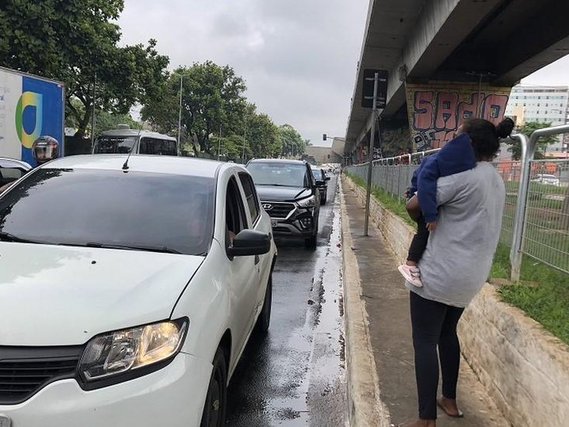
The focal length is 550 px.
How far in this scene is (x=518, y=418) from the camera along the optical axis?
10.3 feet

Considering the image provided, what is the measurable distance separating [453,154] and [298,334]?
3296 mm

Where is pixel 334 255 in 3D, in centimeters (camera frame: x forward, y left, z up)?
(1085, -98, -83)

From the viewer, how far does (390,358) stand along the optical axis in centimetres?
435

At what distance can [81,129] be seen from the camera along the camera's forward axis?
3049 cm

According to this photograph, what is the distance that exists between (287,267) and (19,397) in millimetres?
7025

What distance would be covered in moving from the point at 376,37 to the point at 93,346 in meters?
20.5

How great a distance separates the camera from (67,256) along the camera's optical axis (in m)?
2.94

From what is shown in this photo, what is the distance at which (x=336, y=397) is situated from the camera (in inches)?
166

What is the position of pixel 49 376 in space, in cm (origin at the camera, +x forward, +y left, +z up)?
(222, 98, -68)

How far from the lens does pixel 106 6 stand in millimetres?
19052

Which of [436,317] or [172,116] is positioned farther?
[172,116]

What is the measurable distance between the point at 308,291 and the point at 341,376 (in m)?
3.01

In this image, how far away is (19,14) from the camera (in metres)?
14.6

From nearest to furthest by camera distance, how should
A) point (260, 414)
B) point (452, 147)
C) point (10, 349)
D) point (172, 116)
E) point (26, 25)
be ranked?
point (10, 349) → point (452, 147) → point (260, 414) → point (26, 25) → point (172, 116)

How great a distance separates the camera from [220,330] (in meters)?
2.84

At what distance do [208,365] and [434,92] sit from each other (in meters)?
24.3

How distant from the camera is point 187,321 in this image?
8.32 ft

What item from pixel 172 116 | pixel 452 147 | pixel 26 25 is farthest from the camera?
pixel 172 116

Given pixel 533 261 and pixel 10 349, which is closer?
pixel 10 349

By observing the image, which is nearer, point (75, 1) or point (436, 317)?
point (436, 317)

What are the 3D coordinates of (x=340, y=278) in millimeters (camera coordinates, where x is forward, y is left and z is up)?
(8672, -884, -1031)

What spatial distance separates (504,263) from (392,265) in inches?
151
